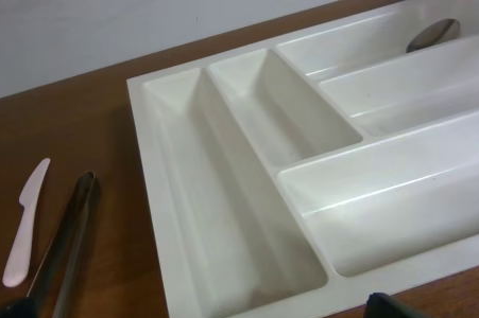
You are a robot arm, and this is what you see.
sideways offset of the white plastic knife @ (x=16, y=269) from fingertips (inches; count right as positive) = -6.3
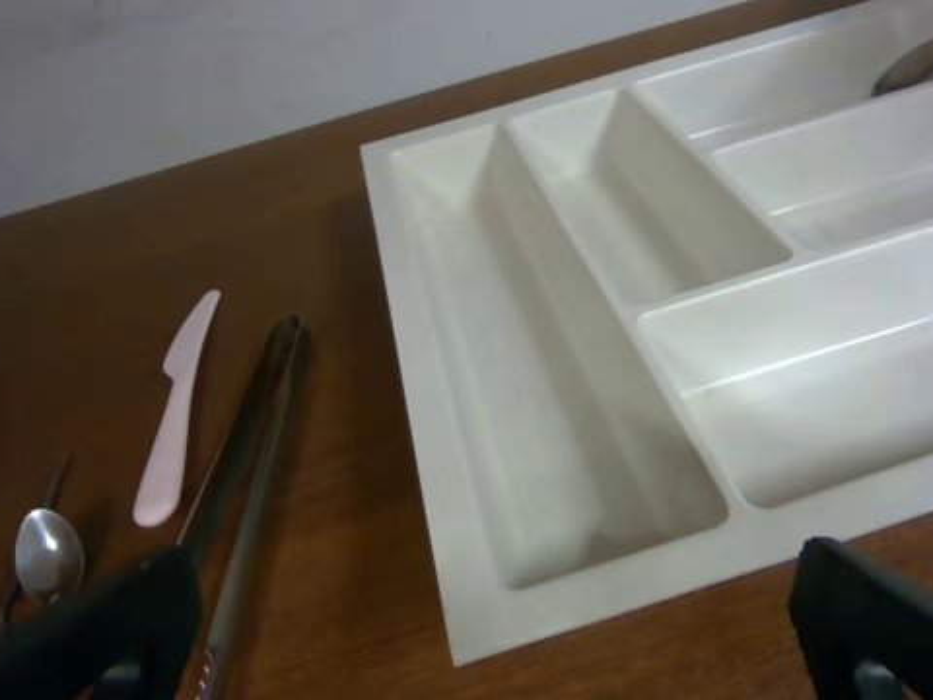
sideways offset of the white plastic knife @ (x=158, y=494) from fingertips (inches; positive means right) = -6.3
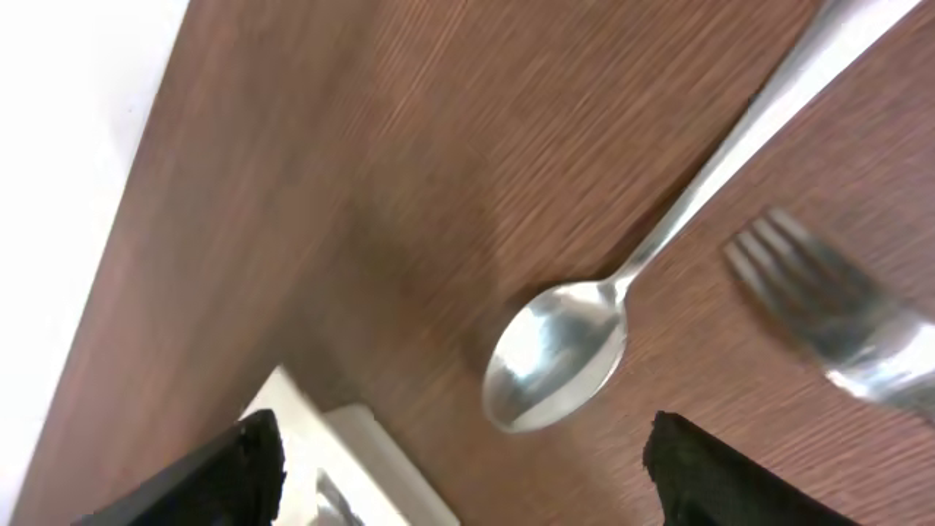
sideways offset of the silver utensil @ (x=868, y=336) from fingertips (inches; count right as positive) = 4.8
